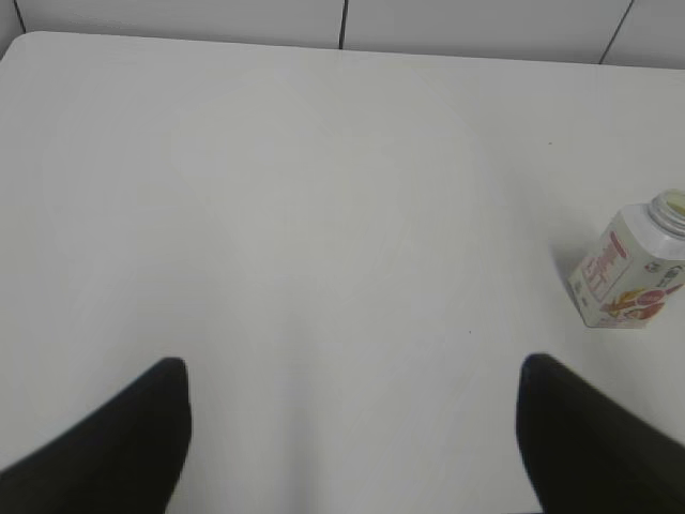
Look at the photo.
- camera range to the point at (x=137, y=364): 37.2 cm
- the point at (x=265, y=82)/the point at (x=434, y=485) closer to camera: The point at (x=434, y=485)
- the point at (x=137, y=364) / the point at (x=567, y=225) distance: 40.9 cm
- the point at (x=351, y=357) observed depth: 39.4 cm
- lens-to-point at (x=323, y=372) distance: 38.4 cm
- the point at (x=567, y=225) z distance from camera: 52.3 cm
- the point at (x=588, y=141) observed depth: 62.8 cm
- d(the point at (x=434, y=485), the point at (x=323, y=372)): 10.4 cm
